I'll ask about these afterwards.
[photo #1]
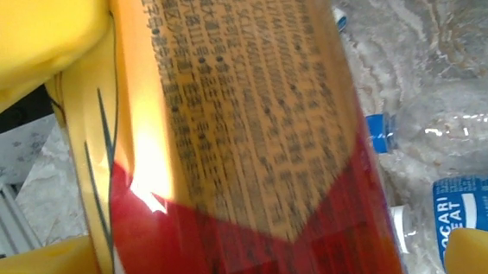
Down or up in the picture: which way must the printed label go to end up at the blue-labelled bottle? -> up
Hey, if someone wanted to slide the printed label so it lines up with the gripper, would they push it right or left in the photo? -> left
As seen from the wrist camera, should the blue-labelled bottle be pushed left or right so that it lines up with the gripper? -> left
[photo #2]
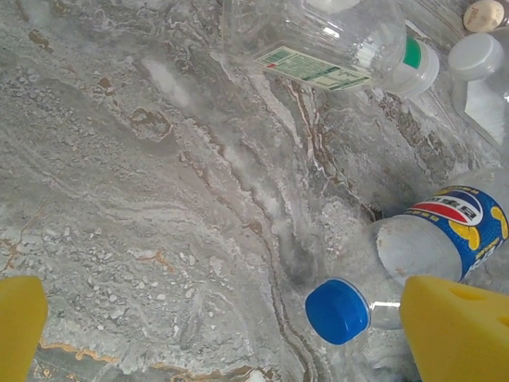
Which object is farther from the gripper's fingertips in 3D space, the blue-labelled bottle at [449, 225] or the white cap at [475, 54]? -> the white cap
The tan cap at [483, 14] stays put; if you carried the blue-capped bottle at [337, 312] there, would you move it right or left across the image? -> right
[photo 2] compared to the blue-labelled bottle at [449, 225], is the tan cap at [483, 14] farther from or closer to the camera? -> farther
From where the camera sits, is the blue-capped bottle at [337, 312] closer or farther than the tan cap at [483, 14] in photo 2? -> closer
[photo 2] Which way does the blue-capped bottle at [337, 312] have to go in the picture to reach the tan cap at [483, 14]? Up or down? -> up
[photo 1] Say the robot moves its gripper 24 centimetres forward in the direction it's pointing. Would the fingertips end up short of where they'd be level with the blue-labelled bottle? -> no
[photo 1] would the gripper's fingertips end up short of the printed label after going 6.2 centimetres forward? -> yes
